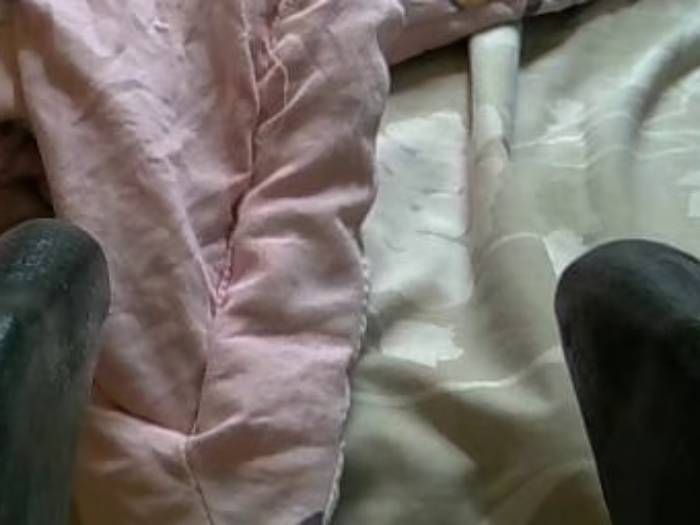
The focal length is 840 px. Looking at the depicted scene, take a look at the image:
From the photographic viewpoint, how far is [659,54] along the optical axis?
1.430 feet

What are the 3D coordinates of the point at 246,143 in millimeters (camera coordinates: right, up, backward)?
(-37, 42, -287)

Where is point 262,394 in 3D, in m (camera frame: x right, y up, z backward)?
(-0.027, -0.039, -0.247)

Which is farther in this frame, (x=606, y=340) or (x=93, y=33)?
(x=93, y=33)

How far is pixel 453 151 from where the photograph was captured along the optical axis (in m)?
0.371

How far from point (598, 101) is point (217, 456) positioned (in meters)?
0.271

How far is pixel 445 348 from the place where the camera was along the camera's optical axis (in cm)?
29.5

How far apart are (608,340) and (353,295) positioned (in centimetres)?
18.9

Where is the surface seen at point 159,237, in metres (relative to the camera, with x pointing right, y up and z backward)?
(-0.060, 0.008, -0.256)

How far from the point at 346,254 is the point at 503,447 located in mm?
80

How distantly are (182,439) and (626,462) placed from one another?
0.558ft

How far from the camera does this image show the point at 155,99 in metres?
0.276

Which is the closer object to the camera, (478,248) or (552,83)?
(478,248)

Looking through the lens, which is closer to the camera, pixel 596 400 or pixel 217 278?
pixel 596 400

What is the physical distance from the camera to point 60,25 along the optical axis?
0.899 ft

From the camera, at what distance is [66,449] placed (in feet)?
0.277

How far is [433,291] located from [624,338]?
8.89 inches

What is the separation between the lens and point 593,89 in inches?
16.50

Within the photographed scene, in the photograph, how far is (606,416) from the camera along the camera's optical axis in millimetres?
94

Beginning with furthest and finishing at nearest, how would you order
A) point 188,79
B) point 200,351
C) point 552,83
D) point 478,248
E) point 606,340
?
point 552,83
point 478,248
point 188,79
point 200,351
point 606,340

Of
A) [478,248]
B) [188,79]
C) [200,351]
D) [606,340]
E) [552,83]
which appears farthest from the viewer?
[552,83]

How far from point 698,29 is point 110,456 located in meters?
0.378

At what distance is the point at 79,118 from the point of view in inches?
10.34
